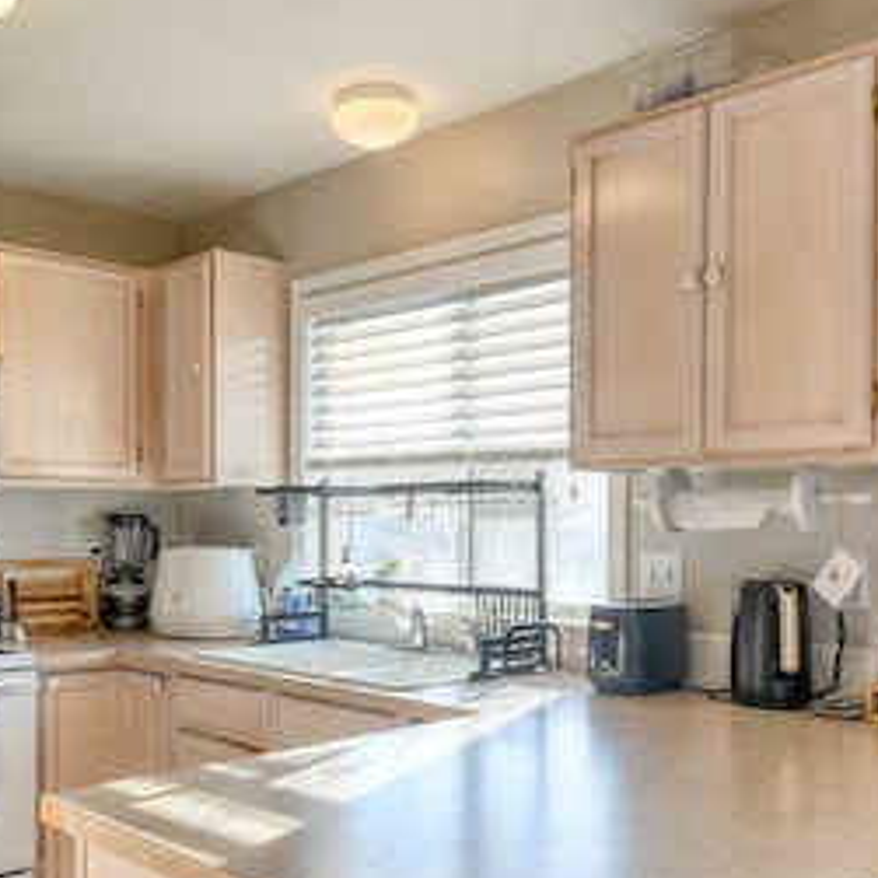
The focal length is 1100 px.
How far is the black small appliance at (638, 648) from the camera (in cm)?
241.8
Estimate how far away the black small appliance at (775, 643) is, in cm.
223.2
